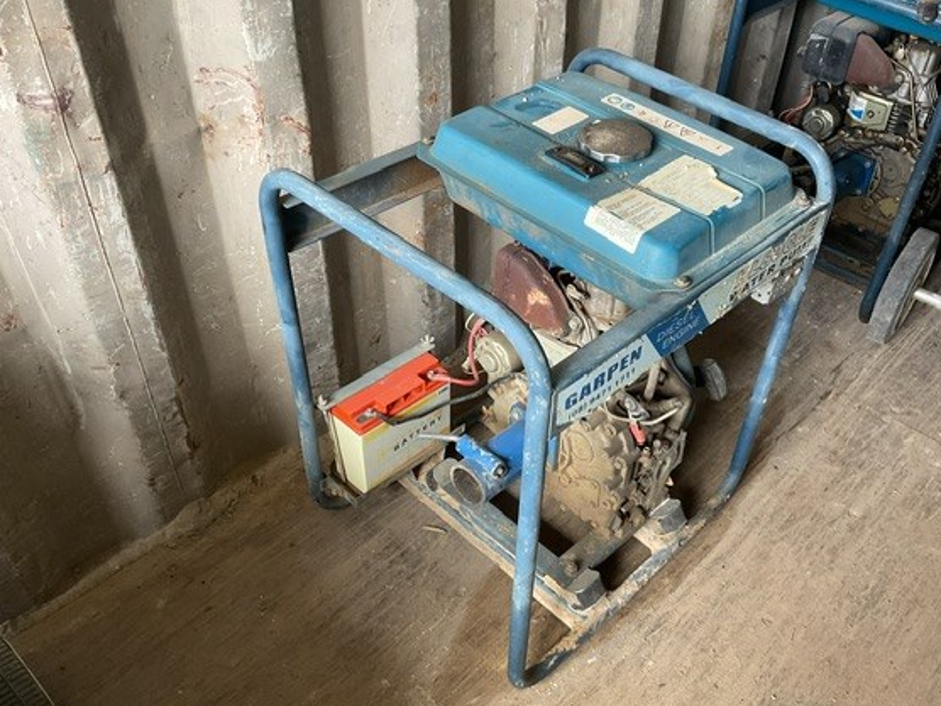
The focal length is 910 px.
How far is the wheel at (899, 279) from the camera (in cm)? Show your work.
Edge pixels: (931, 230), (873, 342)
Actual size: about 26.3 cm
Size in the image = sqrt((931 - 873)^2 + (342 - 230)^2) = 126 px
Distance = focal length * actual size / size in the image = 910 * 26.3 / 126 = 189.9 cm
